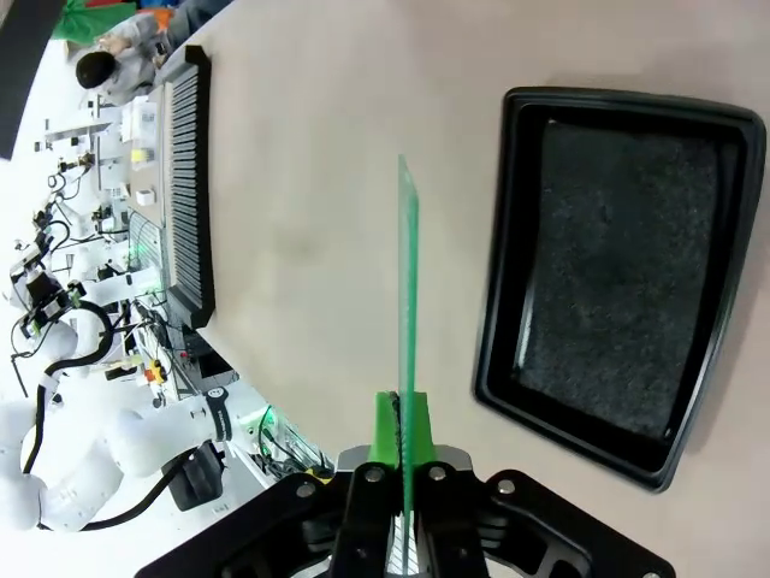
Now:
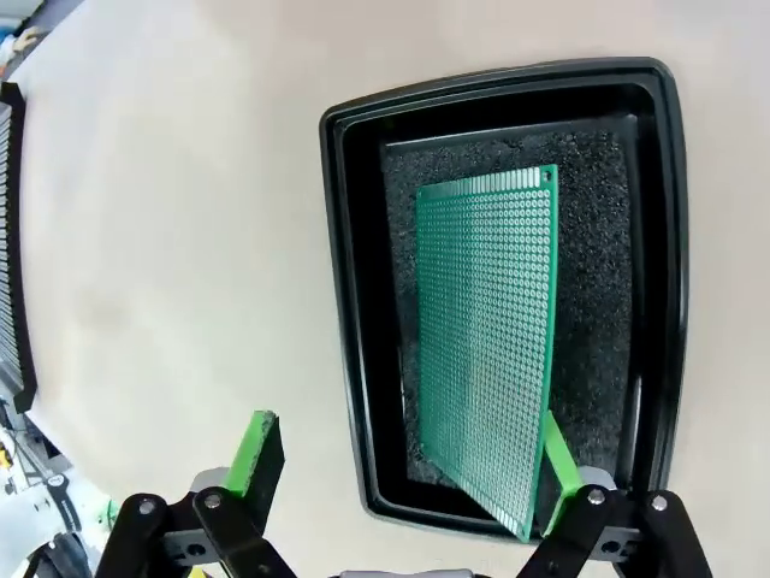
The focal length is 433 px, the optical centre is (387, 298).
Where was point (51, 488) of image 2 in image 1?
[209, 398]
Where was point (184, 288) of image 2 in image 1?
[371, 230]
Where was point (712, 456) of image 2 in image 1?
[766, 421]
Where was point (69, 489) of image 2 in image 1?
[227, 401]
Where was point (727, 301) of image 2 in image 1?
out of view
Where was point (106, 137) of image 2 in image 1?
[300, 101]
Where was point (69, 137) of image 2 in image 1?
[261, 97]
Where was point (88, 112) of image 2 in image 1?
[279, 78]
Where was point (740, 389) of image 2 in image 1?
out of view
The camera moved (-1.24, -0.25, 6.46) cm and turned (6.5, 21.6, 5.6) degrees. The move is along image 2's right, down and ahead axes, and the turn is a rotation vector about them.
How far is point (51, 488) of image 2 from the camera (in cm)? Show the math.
Same point in image 1: (209, 398)
Lens distortion: too large to triangulate
Estimated depth: about 60.5 cm
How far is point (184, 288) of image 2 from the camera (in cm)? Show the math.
Same point in image 1: (371, 230)
Lens distortion: too large to triangulate
Estimated depth: about 27.8 cm
